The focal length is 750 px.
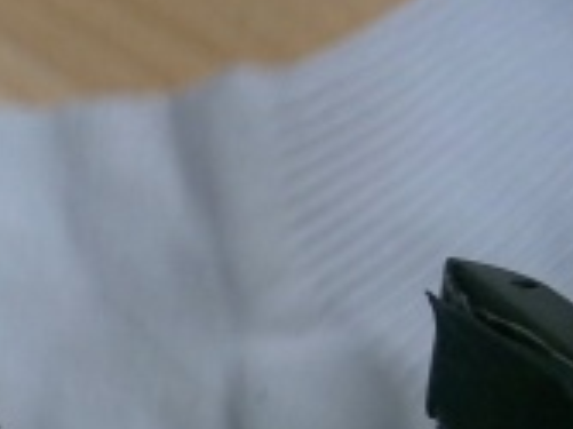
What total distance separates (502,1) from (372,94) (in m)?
0.036

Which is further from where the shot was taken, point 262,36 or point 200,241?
point 262,36

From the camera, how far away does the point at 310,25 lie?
14.8 centimetres

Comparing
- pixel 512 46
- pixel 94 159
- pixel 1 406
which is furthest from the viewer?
pixel 512 46

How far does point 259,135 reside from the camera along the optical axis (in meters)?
0.135

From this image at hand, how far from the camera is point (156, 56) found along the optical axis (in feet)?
0.452

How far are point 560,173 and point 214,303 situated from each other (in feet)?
0.221

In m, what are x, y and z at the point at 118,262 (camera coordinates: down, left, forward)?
(0.008, 0.027, 0.119)

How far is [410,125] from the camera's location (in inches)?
5.60

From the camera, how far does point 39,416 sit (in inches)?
4.18

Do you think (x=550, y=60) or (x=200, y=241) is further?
(x=550, y=60)

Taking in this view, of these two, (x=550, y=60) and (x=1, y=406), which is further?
(x=550, y=60)

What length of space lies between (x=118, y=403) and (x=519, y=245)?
73 millimetres

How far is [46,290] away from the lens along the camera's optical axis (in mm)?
115

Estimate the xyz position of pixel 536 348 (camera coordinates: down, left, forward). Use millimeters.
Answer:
(13, -24, 78)

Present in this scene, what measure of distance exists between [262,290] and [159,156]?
0.097 feet

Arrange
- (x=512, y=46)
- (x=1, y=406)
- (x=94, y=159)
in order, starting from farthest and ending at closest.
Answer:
(x=512, y=46), (x=94, y=159), (x=1, y=406)

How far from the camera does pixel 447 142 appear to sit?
0.142 metres

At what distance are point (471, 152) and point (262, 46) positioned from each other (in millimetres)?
42

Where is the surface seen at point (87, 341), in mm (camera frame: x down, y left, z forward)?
(20, 31, 113)

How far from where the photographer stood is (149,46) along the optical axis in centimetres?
13.8

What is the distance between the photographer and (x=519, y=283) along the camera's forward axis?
0.091 m
